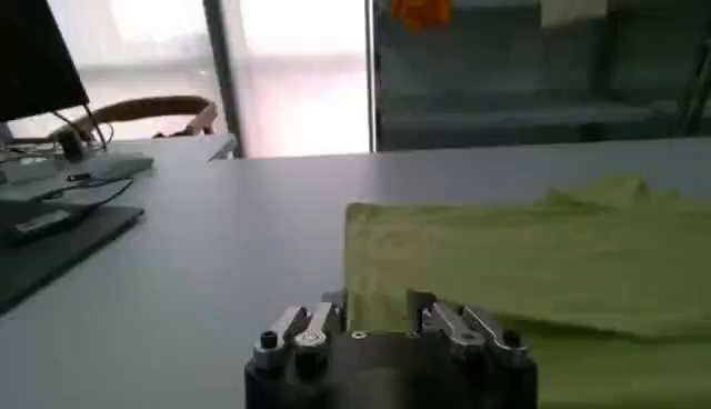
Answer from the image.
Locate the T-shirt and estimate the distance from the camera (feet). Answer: x=522, y=256, 1.3 feet
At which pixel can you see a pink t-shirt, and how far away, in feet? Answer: Not in this picture.
